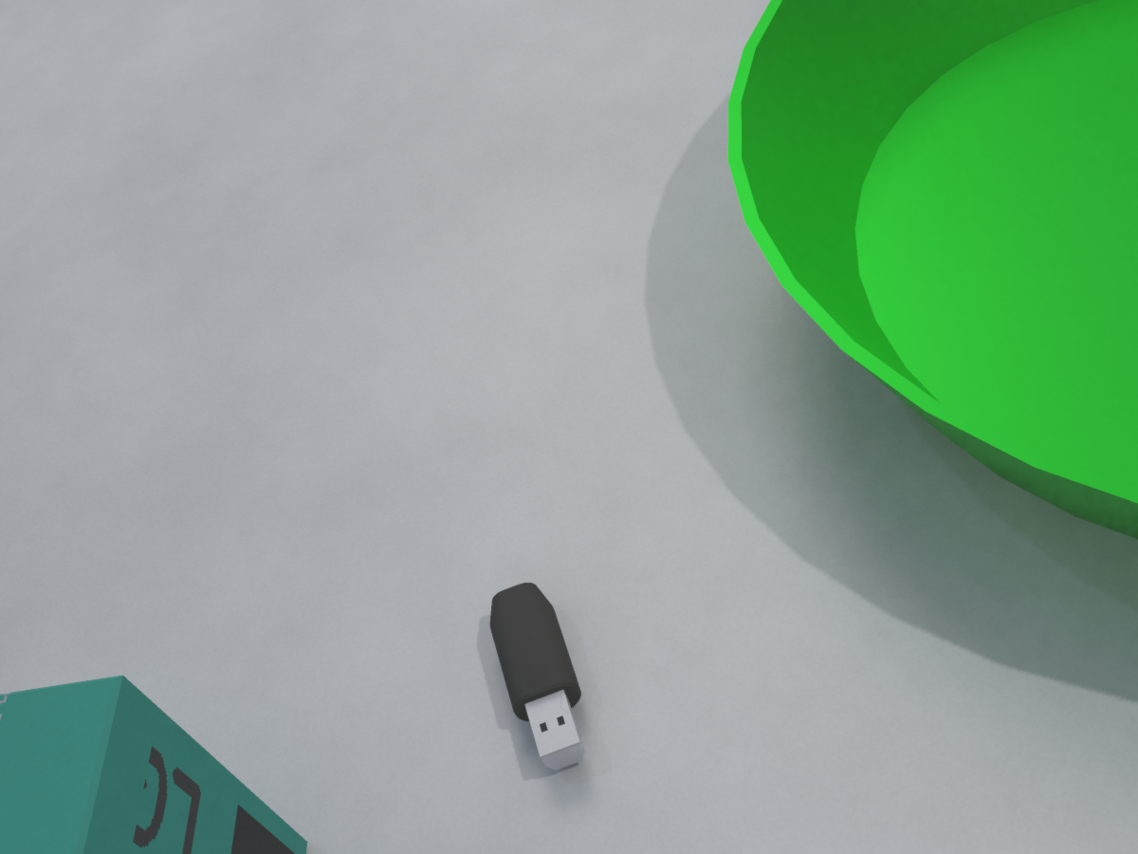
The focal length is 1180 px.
Prompt: Which is at a greater distance from the camera, point column 1083, row 339 or point column 135, row 785?
A. point column 135, row 785 B. point column 1083, row 339
Response: B.

Prompt: Is it the plug at column 538, row 671 or point column 802, row 6 that's closer to the camera?
A. point column 802, row 6 B. the plug at column 538, row 671
Response: B.

Prompt: In this picture, how far from the camera is point column 268, row 529?
A. 192 millimeters B. 417 millimeters C. 614 millimeters D. 283 millimeters
Response: D.

Prompt: What's the length of the vector from point column 945, row 133 to the plug at column 538, row 671?
A. 351 millimeters B. 94 millimeters C. 182 millimeters D. 678 millimeters
Response: C.

Prompt: Estimate the distance between the camera and point column 640, row 397.
A. 195 millimeters B. 283 millimeters C. 410 millimeters
Response: B.

Prompt: Could you estimate how far point column 1050, row 78 is from the camera?
A. 554 millimeters B. 315 millimeters
Response: B.

Prompt: what is distance of point column 945, row 133 to the camera
A. 311 millimeters B. 645 millimeters C. 1338 millimeters
Response: A.

Prompt: I need the actual distance from point column 135, row 785 to point column 1050, row 78, not the on-screen one.
A. 447 millimeters B. 280 millimeters
Response: B.

